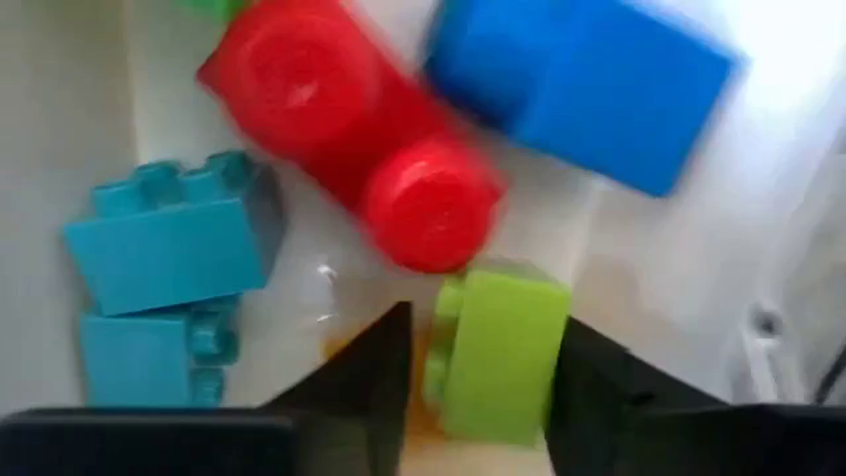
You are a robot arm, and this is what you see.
<question>Work out how much the end effector should move sideways and vertically to point at the red block located at column 357, row 132. Round it.</question>
<answer>left: 1 inch, up: 2 inches</answer>
<question>tool tip to the light green block located at column 496, row 351, distance please
Round it.</question>
<answer>1 inch</answer>
